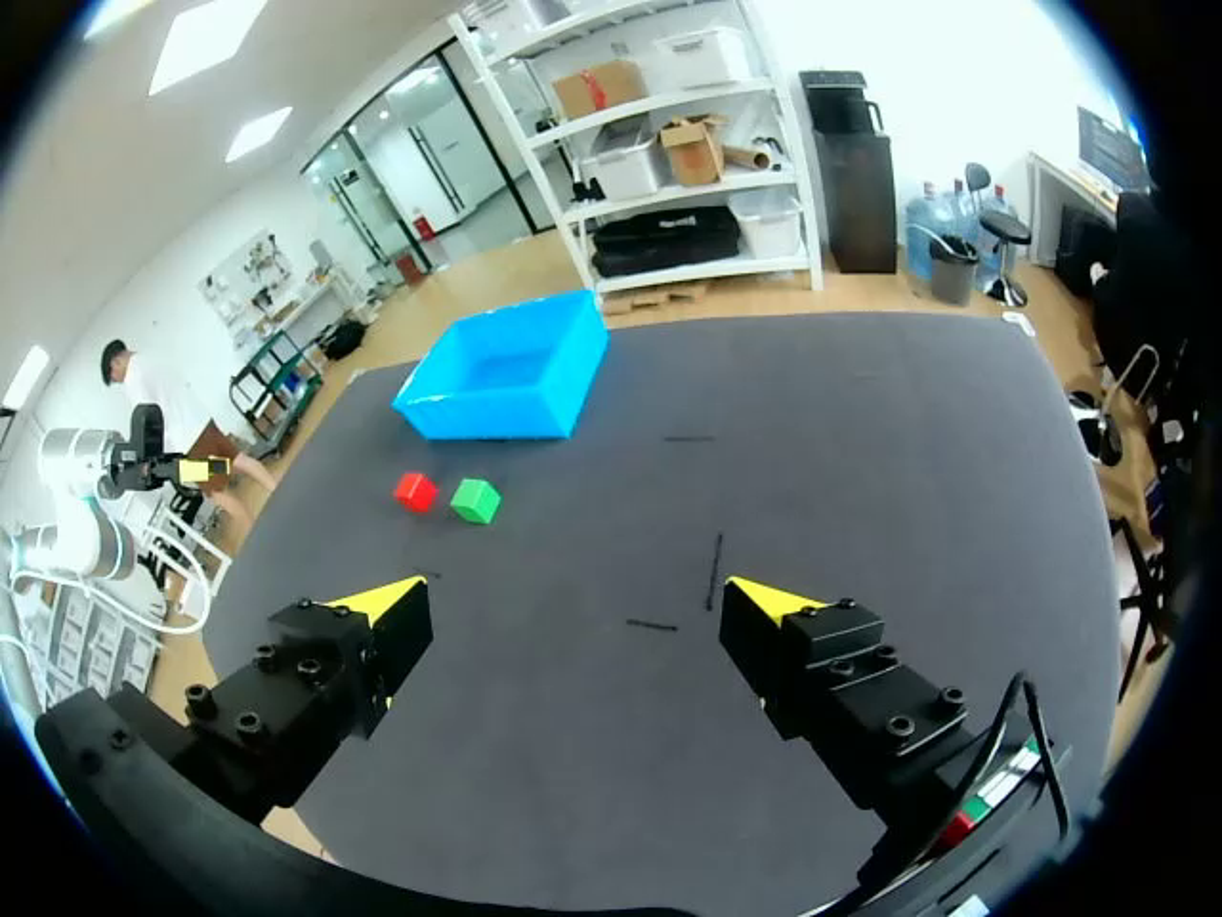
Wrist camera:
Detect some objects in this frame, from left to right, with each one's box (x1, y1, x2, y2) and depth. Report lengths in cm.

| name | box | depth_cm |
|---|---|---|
| black bag | [317, 319, 367, 361] | 344.2 |
| blue plastic bin | [391, 290, 607, 439] | 51.5 |
| red cube | [393, 472, 439, 514] | 40.4 |
| green cube | [451, 480, 500, 525] | 35.8 |
| white metal shelf | [563, 166, 796, 225] | 126.8 |
| black bag | [592, 206, 739, 277] | 178.9 |
| white metal shelf | [596, 248, 811, 294] | 157.4 |
| cardboard box | [661, 115, 726, 185] | 123.1 |
| clear plastic storage box | [729, 187, 802, 258] | 138.0 |

